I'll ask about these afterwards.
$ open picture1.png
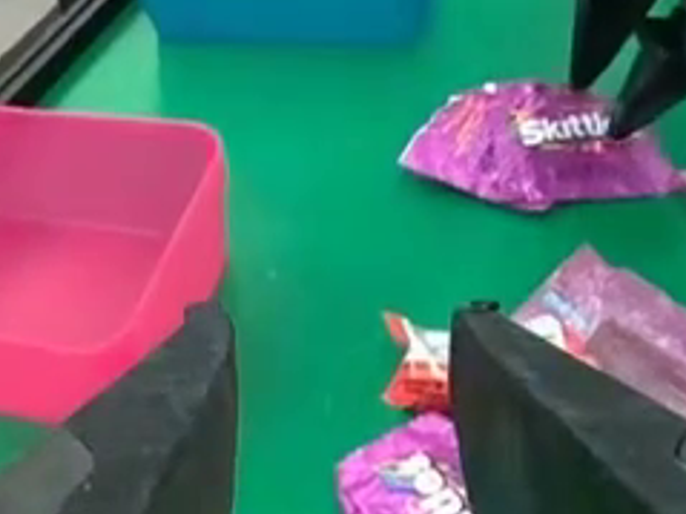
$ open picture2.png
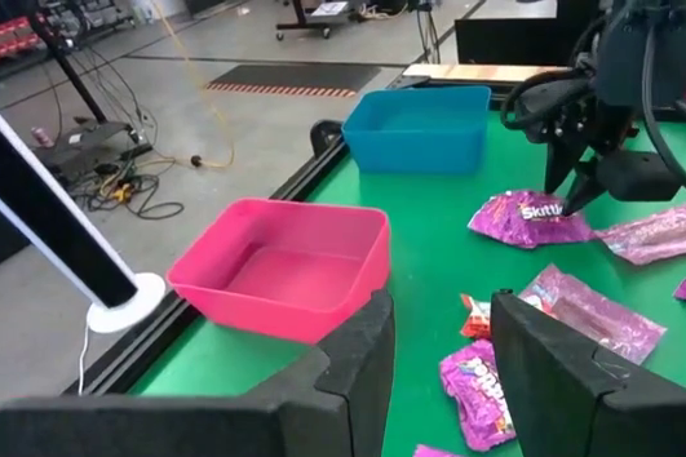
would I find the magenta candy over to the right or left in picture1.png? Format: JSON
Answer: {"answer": "right"}
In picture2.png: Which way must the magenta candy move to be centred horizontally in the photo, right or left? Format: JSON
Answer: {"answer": "left"}
